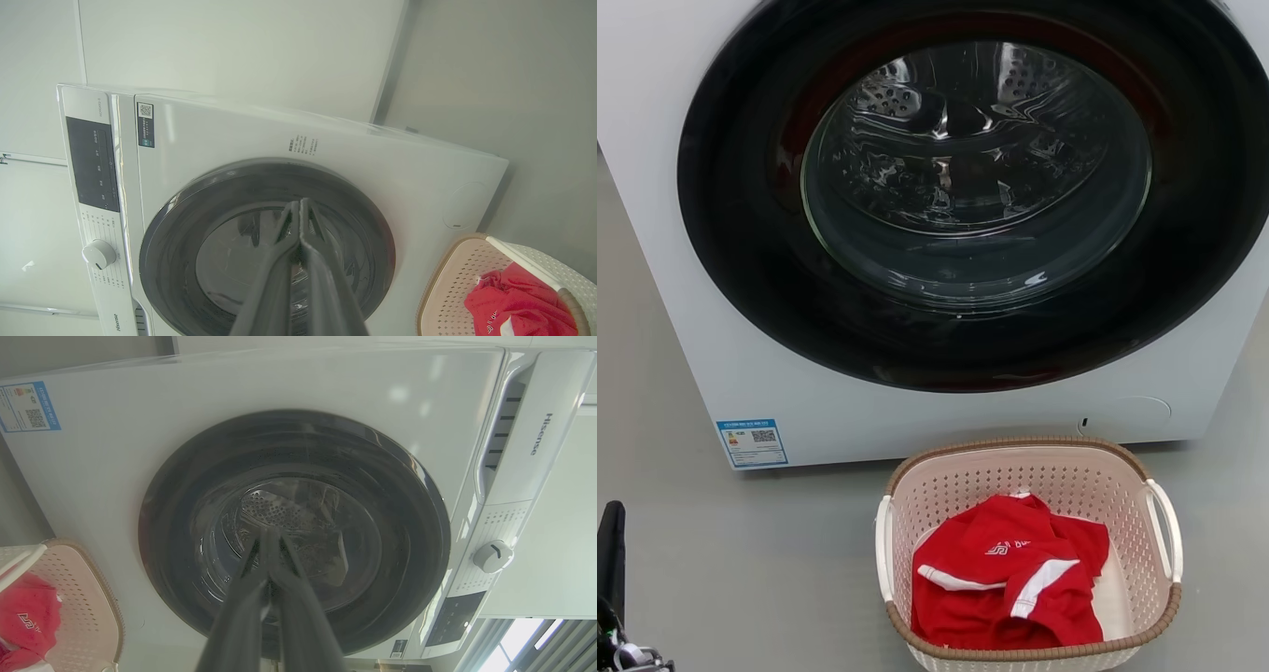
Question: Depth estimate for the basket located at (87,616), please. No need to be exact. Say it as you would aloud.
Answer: forty-eight centimetres

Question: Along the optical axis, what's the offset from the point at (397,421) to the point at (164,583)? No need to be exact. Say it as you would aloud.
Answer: seven centimetres

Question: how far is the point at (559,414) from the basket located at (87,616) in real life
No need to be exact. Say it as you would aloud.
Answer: eighty-two centimetres

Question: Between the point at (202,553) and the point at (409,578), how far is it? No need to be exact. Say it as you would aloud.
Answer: thirty-four centimetres

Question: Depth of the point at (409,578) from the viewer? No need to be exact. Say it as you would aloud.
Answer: forty-five centimetres

